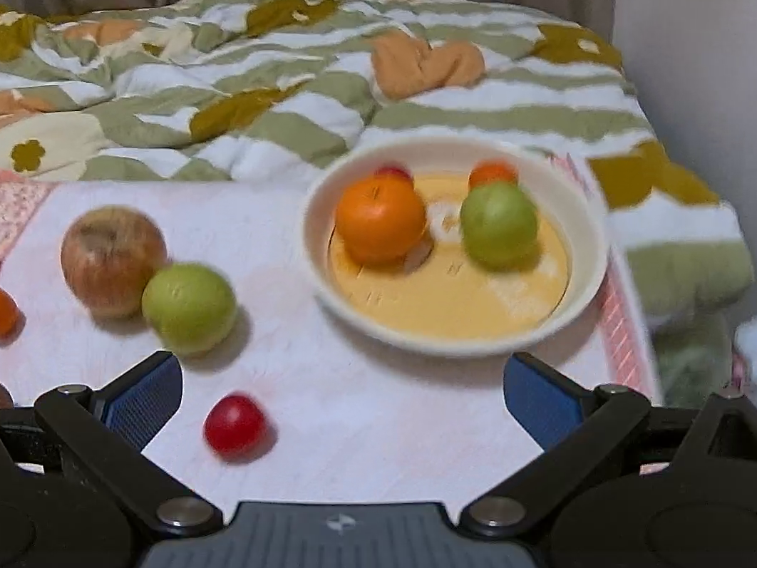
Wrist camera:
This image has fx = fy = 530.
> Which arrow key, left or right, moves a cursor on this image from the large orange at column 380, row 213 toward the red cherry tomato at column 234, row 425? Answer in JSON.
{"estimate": "left"}
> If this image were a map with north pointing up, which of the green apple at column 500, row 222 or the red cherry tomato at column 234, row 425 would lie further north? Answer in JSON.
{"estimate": "the green apple"}
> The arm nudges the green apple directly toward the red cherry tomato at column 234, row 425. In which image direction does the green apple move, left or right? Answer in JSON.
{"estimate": "left"}
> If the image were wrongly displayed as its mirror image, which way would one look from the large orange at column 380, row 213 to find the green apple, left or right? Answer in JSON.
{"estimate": "left"}
